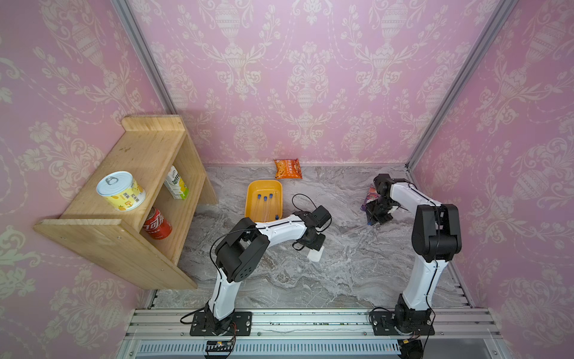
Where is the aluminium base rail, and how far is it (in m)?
(349, 330), 0.744 m
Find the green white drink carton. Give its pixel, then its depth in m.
(178, 190), 0.787 m
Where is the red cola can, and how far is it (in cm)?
(155, 225), 66.2 cm
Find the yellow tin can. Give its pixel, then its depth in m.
(132, 195), 0.527 m
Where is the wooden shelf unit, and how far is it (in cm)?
(133, 216), 53.1 cm
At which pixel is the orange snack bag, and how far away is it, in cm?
(290, 168), 116.6 cm
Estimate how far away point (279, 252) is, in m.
0.919
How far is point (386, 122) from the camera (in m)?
1.055
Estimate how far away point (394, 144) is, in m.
1.159
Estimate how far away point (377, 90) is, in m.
0.934
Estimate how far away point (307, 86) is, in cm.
91.8
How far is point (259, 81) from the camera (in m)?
0.904
